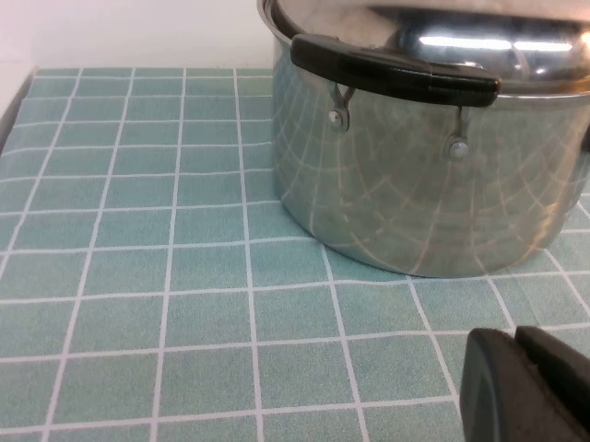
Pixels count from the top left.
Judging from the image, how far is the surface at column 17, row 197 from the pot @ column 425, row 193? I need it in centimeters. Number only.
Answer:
27.9
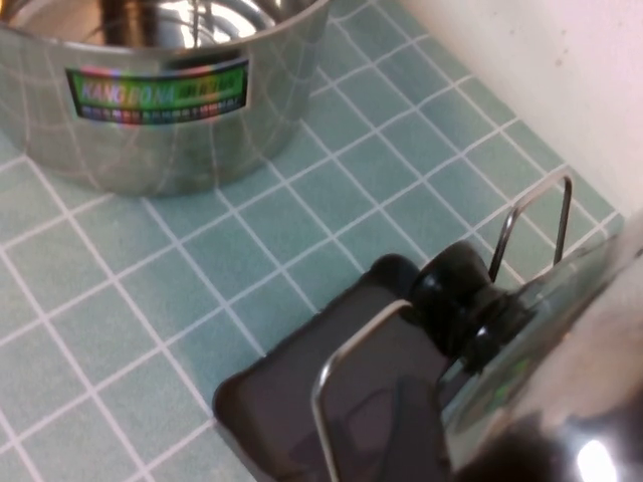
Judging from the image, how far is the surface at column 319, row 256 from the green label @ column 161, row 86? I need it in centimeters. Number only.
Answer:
13.5
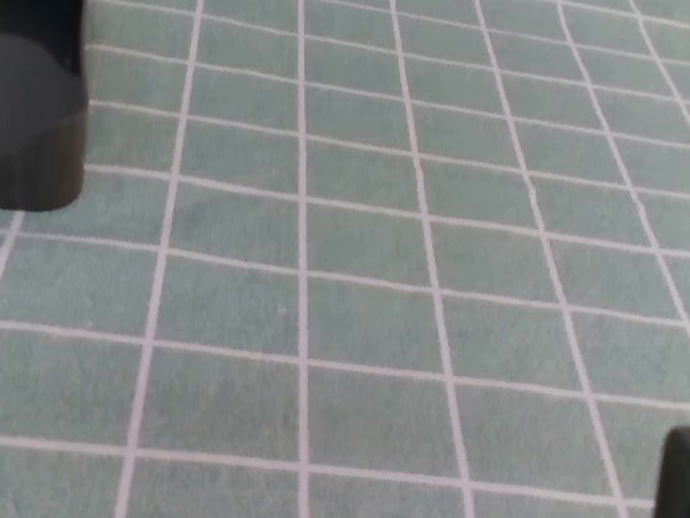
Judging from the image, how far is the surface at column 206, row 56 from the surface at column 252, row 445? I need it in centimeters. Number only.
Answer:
19.0
